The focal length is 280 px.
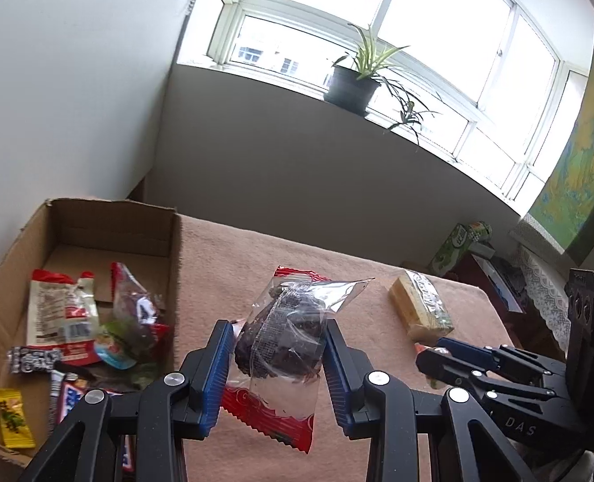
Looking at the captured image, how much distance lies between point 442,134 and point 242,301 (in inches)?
70.61

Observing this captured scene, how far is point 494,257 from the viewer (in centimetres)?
101.0

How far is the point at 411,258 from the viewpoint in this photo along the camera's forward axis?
105.1cm

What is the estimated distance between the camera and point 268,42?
116.0 cm

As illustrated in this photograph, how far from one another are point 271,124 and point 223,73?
19.5cm

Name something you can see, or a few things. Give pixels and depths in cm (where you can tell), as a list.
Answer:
- cardboard box [175, 245]
- potted plant [353, 80]
- green carton [458, 247]: 95.0 cm

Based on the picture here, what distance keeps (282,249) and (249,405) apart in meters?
0.304

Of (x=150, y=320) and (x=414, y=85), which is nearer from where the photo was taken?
(x=150, y=320)

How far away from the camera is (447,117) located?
4.809 feet

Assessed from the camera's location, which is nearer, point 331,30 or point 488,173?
point 331,30

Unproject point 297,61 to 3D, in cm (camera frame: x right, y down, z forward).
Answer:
(2.1, -95.9, 124.0)

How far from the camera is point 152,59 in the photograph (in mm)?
430

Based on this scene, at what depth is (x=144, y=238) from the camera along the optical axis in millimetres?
272

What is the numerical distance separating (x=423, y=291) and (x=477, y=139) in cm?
181.7

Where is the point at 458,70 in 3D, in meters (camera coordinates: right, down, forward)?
(1.052, -1.102, 1.281)

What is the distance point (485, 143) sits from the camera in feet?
5.162

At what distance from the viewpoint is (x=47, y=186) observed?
23.5 cm

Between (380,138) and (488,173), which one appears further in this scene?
(488,173)
